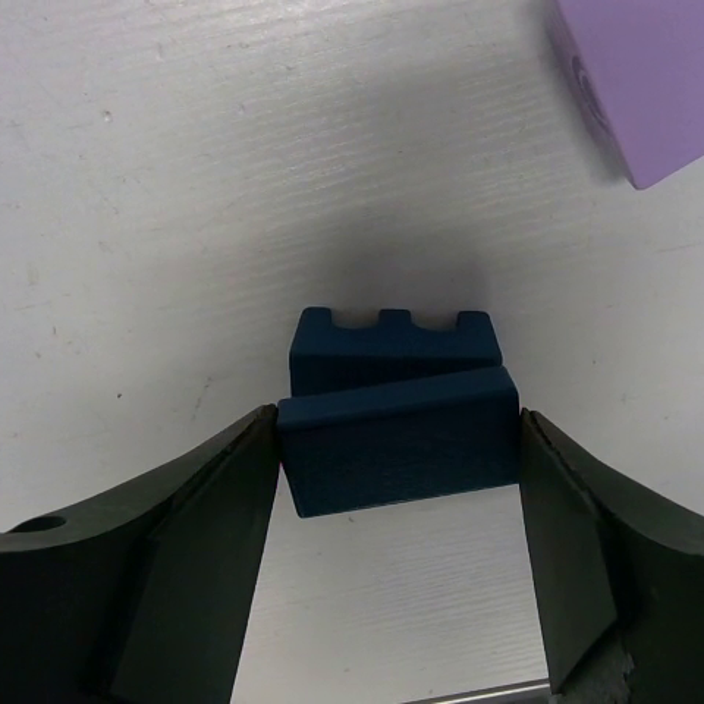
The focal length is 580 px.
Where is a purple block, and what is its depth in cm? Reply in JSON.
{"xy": [649, 65], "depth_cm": 12.8}
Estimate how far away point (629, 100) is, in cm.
13.2
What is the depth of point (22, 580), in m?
0.05
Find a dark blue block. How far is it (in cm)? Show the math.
Pixel: (436, 436)
Edges: (284, 460), (518, 423)
Apparent size = √((518 − 284)² + (460 − 423)²) = 237 px
Physical size ≈ 5.9 cm
Depth = focal length × physical size / apparent size = 580 × 5.9 / 237 = 14.4 cm
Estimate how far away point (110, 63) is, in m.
0.14
